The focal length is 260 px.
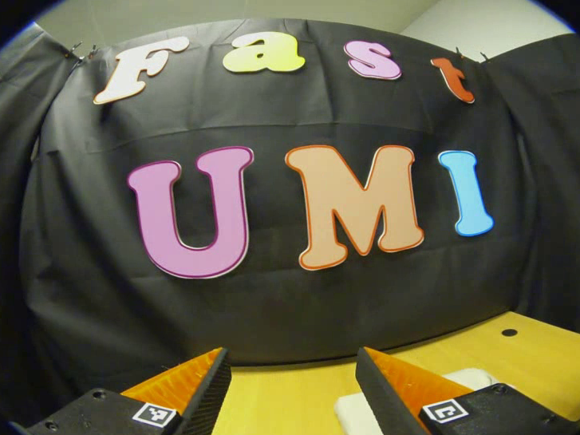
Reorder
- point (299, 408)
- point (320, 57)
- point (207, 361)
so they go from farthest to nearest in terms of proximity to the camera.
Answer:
1. point (320, 57)
2. point (299, 408)
3. point (207, 361)

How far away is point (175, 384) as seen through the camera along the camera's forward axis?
8.1cm

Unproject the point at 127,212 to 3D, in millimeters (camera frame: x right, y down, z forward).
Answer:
(-372, -21, 502)

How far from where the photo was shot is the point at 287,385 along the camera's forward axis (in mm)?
475

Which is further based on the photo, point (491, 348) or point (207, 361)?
point (491, 348)

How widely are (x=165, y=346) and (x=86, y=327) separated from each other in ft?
0.780

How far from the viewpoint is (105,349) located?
0.467 m

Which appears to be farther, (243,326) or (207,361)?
(243,326)

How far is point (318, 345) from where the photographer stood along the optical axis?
21.65 inches

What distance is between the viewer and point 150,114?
52.1cm

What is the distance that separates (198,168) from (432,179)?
0.564m

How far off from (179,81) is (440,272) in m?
0.890

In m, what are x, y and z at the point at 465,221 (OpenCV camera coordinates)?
(0.480, 0.001, 0.583)

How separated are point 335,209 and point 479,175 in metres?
0.494

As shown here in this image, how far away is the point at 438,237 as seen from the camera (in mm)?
574

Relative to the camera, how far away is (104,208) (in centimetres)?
48.9

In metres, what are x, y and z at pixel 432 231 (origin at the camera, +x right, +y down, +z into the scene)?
(0.361, 0.032, 0.574)

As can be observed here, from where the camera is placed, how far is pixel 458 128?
636mm

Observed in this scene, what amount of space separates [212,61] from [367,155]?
1.671 feet

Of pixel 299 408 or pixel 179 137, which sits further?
pixel 179 137

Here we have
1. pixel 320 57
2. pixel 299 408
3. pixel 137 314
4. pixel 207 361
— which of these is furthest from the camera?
pixel 320 57

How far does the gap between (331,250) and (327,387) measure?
0.361m

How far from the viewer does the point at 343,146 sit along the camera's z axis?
55.8 centimetres
